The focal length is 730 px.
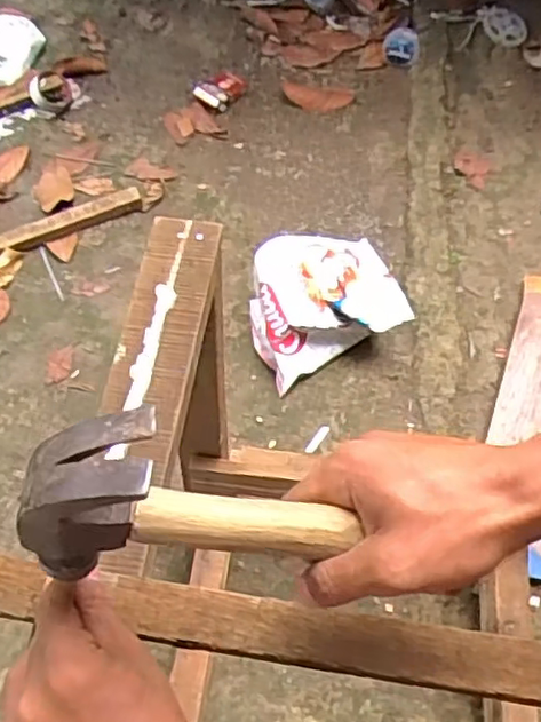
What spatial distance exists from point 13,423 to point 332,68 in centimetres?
95.6

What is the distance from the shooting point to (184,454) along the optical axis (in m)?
0.851

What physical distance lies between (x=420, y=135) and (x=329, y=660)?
1.162 metres

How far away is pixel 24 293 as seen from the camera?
1.177m

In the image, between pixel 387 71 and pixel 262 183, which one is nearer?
pixel 262 183

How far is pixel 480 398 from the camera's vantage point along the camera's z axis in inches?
43.51

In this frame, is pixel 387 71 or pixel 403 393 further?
pixel 387 71

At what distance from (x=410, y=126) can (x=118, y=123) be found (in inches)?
21.70

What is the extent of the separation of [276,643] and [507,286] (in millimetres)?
954

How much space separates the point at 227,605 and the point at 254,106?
3.917 feet

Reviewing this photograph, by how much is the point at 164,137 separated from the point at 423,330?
2.000 feet

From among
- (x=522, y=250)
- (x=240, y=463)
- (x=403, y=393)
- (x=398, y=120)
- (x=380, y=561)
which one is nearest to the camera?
(x=380, y=561)

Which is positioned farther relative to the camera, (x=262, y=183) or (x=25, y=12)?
(x=25, y=12)

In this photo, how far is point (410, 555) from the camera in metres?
0.302

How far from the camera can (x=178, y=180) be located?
1295 millimetres

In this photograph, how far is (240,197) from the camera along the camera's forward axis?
131.0 centimetres

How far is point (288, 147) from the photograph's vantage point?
1.383 metres

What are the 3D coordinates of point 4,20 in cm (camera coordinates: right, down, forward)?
(-53.0, -67.7, 146.9)

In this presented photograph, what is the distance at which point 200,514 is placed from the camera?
12.55 inches

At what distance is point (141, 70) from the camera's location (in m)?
1.452

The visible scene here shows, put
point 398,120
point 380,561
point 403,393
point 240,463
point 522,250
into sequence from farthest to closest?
1. point 398,120
2. point 522,250
3. point 403,393
4. point 240,463
5. point 380,561

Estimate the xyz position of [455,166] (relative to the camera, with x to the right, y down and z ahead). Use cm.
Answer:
(34.4, -36.0, 136.9)

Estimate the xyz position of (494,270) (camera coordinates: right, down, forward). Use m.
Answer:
(0.382, -0.153, 1.250)
